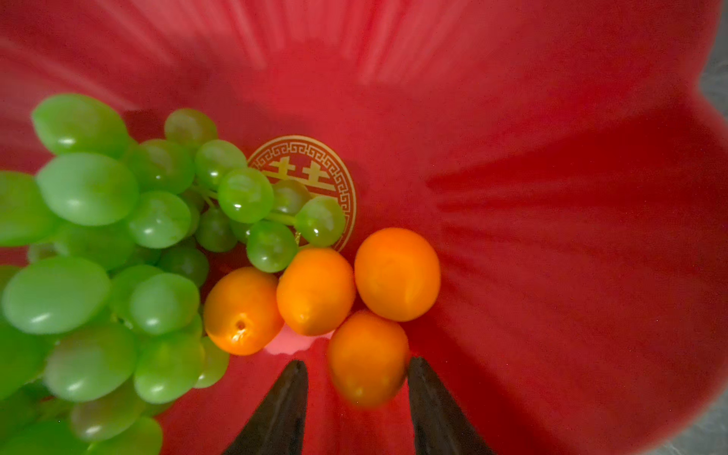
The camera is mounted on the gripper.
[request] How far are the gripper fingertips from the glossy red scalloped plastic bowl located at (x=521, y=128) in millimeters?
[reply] About 96 mm
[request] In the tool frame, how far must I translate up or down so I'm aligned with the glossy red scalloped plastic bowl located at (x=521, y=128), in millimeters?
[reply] Up 77 mm
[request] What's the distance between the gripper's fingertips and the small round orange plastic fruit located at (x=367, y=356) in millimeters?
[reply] About 10 mm
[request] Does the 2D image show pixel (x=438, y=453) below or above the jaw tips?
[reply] Below
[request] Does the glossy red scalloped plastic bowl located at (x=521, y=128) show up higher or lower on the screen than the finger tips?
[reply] Higher
